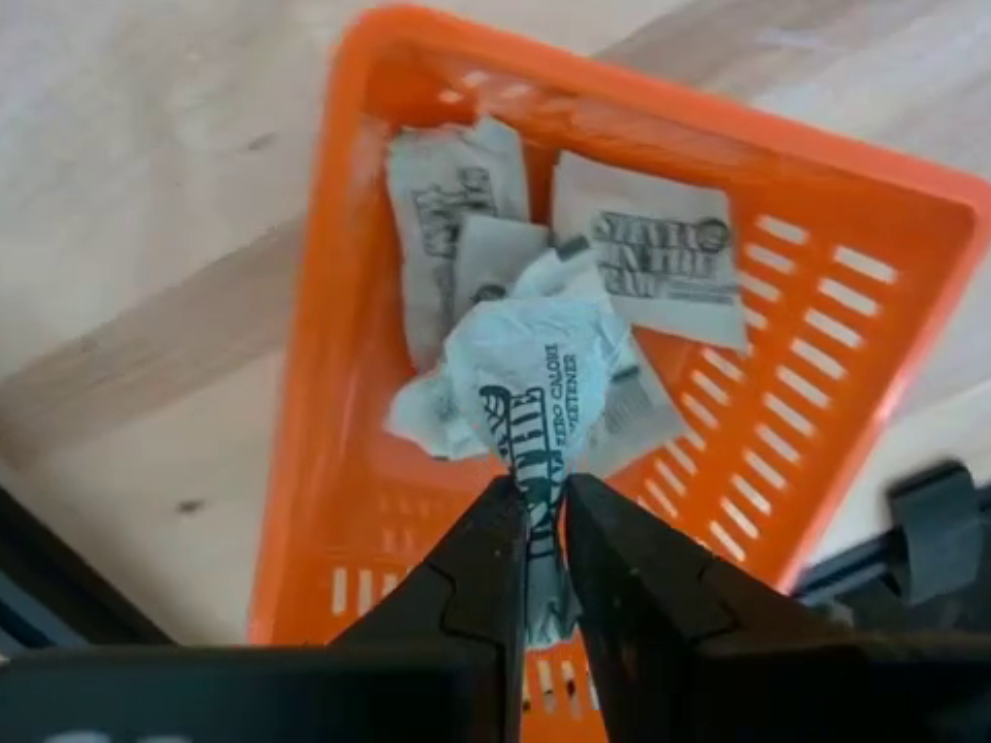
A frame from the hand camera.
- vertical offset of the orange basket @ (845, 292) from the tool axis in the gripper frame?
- The TCP, moving up or down in the tool frame to center on the orange basket @ (845, 292), needs to go 2.6cm up.
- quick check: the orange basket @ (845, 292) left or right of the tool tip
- To line up with the orange basket @ (845, 292), the gripper must shift right.
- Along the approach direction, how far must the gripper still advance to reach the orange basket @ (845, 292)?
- In the pointing direction, the distance still to close between the jaws and the orange basket @ (845, 292) is 3.6cm.
